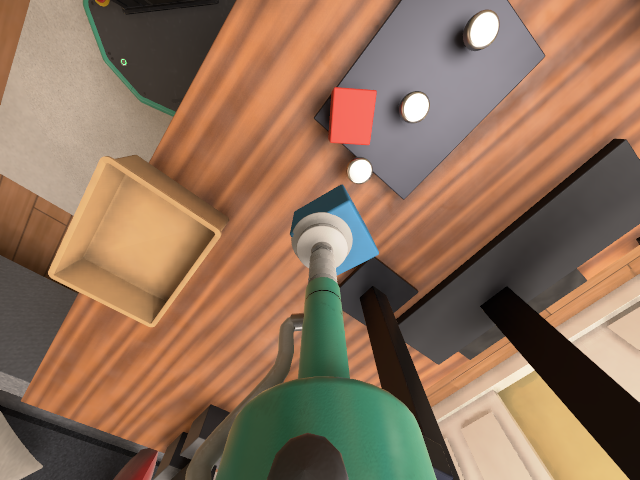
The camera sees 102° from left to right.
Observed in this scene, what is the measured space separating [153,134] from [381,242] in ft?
3.938

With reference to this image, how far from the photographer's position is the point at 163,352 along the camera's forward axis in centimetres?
54.9

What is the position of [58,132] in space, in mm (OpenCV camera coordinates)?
(-1150, -473, 1148)

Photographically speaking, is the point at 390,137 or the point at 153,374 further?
the point at 153,374

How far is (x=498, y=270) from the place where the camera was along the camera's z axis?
454 millimetres

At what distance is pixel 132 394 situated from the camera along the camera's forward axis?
0.604 metres

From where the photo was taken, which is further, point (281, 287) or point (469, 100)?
point (281, 287)

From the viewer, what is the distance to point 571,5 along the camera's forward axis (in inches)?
12.42

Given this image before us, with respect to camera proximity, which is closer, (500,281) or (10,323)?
(500,281)

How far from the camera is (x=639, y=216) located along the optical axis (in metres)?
0.415

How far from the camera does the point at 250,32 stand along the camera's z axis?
321 mm

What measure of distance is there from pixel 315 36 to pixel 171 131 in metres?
0.231

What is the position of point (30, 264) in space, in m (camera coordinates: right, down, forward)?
(-1.610, 0.136, 1.450)

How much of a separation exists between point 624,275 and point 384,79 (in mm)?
2153

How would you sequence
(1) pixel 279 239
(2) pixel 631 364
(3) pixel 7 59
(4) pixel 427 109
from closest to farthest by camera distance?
(4) pixel 427 109 < (1) pixel 279 239 < (3) pixel 7 59 < (2) pixel 631 364

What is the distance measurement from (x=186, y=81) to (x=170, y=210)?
0.708 m

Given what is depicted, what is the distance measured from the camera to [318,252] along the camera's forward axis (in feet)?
0.530

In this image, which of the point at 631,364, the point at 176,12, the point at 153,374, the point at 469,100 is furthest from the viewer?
the point at 631,364

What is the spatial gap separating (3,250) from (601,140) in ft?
7.773

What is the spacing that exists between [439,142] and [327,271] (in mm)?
317

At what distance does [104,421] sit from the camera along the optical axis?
0.645 metres

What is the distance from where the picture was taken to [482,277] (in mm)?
460

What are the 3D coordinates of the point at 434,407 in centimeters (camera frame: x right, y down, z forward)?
(89.2, 130.5, 203.2)
